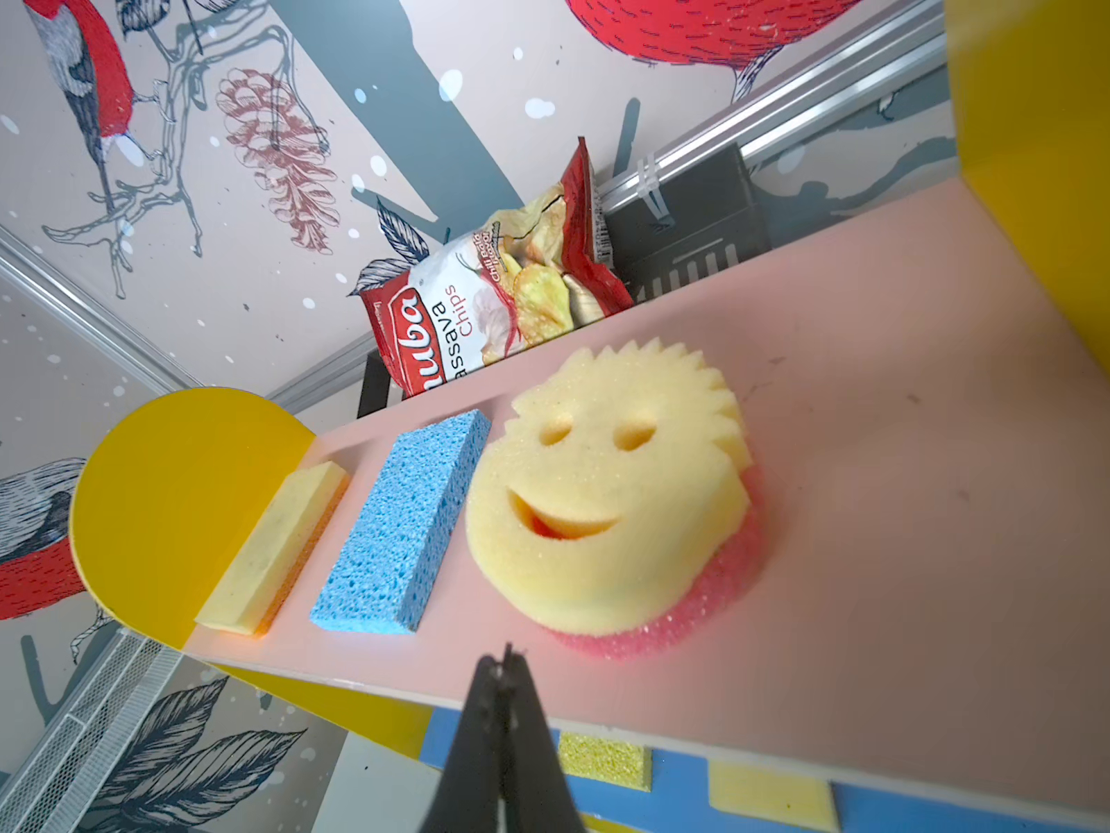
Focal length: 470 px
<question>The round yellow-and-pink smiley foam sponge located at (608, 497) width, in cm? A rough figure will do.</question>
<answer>9 cm</answer>
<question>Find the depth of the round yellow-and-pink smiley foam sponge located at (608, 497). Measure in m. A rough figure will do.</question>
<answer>0.14 m</answer>
